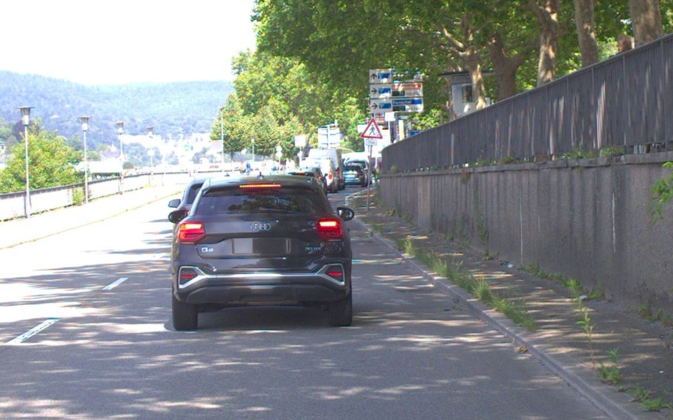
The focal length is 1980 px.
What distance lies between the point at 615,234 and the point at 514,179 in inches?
405

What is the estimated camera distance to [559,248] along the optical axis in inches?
984

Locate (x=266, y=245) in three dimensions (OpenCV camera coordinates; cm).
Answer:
(-67, 34, 1875)

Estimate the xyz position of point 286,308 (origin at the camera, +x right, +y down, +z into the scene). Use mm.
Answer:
(-478, 927, 18900)

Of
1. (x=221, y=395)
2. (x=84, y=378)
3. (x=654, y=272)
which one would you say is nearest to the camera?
(x=221, y=395)

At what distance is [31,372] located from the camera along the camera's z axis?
15782mm

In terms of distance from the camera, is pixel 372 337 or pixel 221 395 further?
pixel 372 337

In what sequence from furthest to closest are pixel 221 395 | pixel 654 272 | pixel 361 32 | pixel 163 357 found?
pixel 361 32 > pixel 654 272 > pixel 163 357 > pixel 221 395

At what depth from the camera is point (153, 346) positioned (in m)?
18.1

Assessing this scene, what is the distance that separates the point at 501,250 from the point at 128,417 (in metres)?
19.7

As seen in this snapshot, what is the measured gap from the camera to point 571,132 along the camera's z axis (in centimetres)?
2493

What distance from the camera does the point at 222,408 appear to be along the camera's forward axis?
13.1 meters

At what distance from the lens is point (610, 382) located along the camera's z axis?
43.4 feet

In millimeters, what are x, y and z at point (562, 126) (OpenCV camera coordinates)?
(2951, -1085, 25955)

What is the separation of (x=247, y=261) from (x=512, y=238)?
12.8 m

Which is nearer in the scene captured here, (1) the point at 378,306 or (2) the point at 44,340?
(2) the point at 44,340

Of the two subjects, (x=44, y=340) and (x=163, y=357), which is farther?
(x=44, y=340)

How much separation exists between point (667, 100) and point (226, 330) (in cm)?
489

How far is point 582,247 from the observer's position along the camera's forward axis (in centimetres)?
2271

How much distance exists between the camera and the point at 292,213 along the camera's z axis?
1880 centimetres

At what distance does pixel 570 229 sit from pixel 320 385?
10096 millimetres

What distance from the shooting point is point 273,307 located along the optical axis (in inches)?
744

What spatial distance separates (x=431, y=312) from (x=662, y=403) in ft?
33.4
